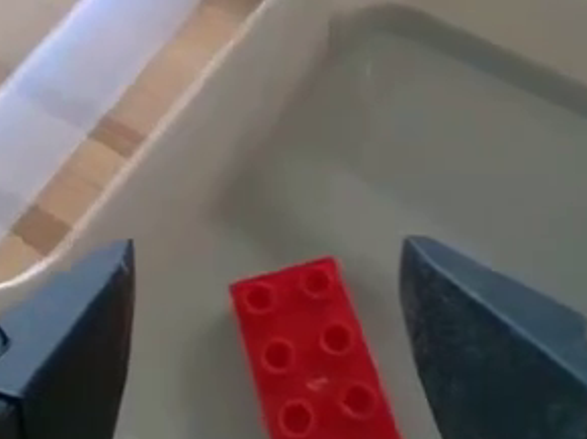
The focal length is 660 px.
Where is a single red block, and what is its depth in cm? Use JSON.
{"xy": [318, 381], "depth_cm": 15.8}
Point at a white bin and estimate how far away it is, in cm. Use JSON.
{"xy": [567, 170], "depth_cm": 20.8}
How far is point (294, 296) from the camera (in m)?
0.170
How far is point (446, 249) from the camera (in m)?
0.101
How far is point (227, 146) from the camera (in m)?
0.215
